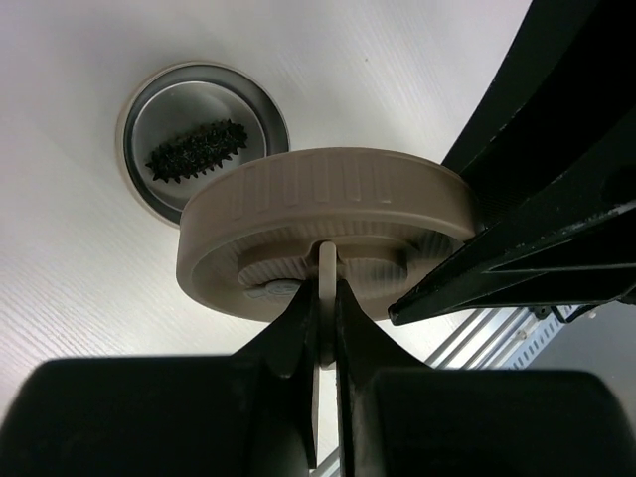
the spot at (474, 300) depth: 0.14 meters
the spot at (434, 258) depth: 0.14 meters
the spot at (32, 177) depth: 0.26 meters
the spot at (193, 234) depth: 0.11 meters
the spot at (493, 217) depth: 0.12 meters
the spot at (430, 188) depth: 0.11 meters
